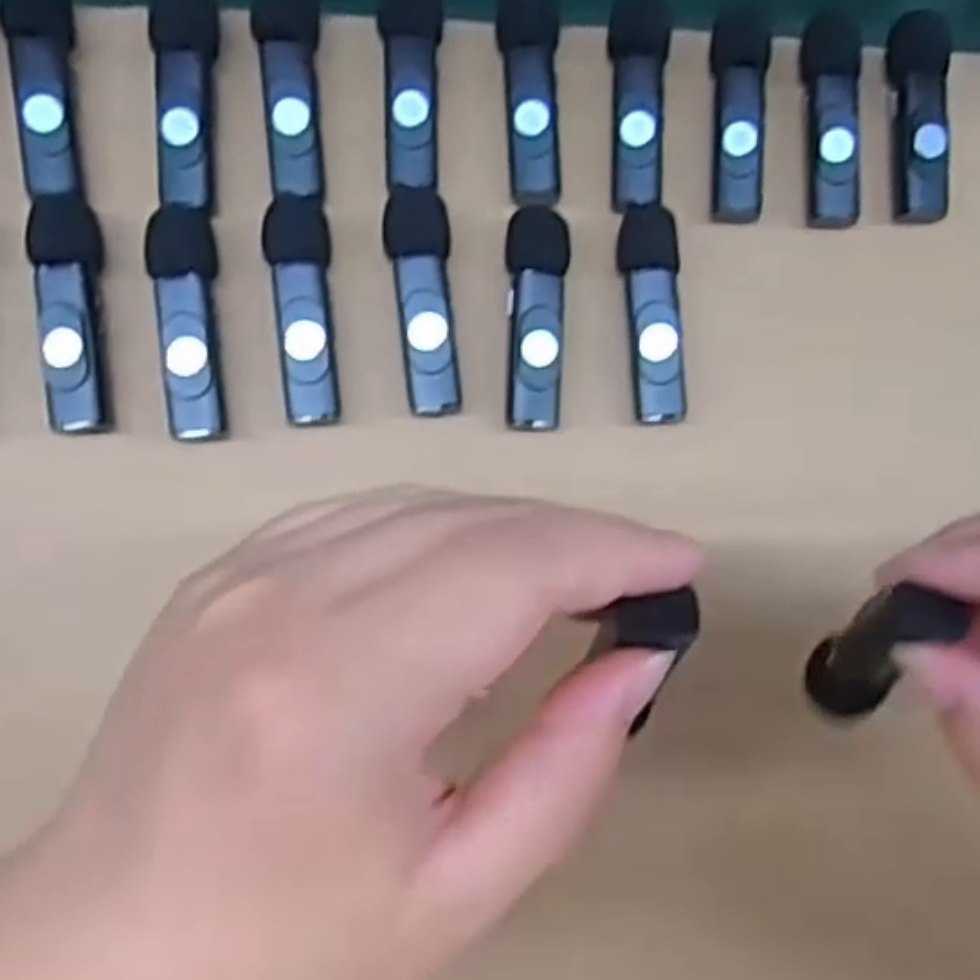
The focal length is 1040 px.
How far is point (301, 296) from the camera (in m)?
0.291
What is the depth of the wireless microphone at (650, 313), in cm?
30.8
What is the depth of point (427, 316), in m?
0.296
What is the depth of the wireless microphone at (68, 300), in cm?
28.7
